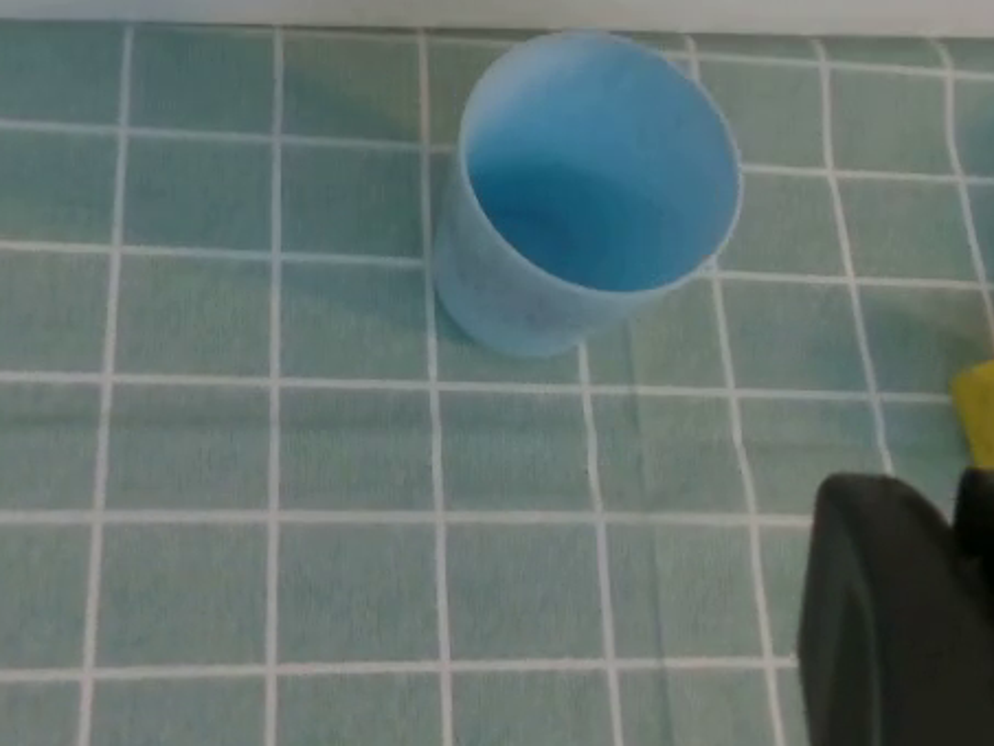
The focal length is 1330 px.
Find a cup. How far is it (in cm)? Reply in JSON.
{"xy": [595, 187], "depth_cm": 44.4}
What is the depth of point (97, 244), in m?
0.435
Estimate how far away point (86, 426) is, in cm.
40.7
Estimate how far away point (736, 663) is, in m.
0.411
